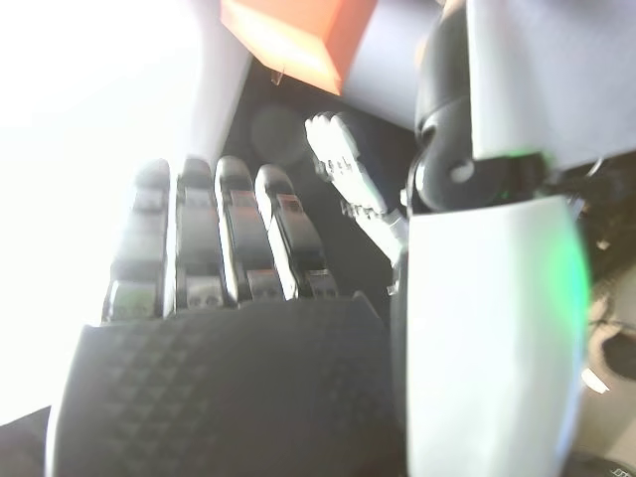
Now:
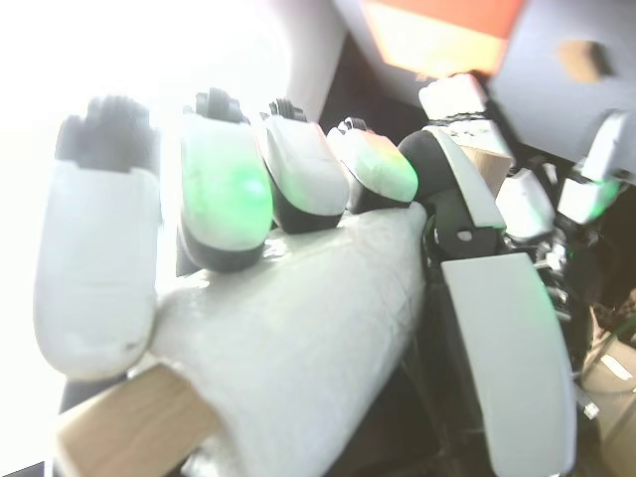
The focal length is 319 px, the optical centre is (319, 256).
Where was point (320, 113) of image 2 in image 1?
[239, 96]
